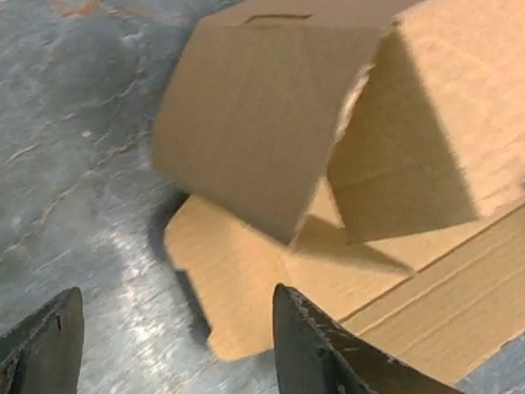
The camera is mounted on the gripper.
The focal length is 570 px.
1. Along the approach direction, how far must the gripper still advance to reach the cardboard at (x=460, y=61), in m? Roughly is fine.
0.03m
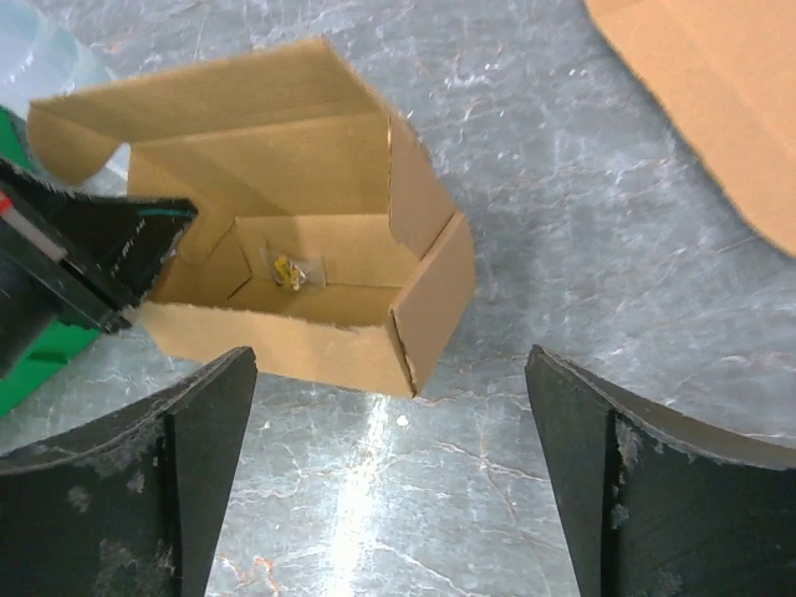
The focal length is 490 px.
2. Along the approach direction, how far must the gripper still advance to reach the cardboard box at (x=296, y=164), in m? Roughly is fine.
0.14m
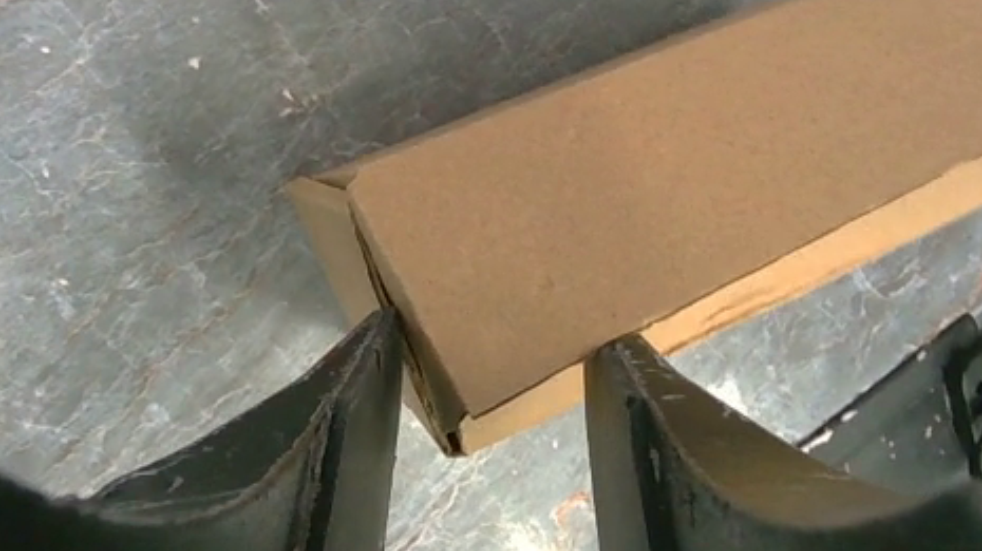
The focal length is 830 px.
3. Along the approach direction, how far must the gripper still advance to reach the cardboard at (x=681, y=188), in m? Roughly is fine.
0.02m
